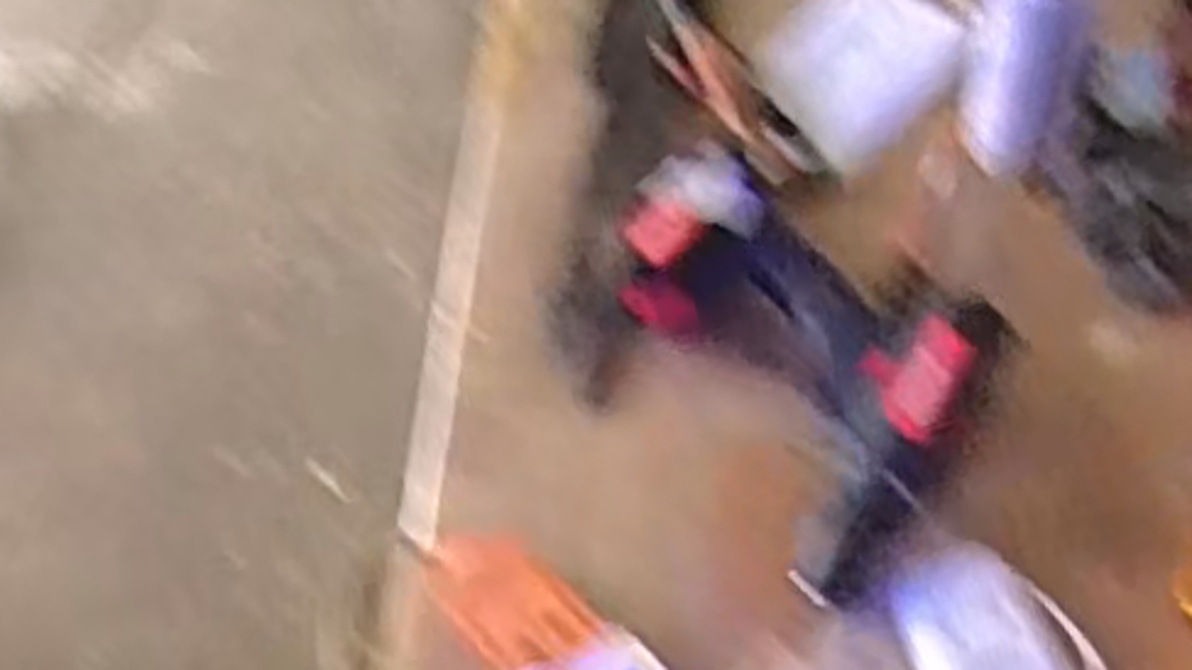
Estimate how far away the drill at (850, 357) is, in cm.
83.5
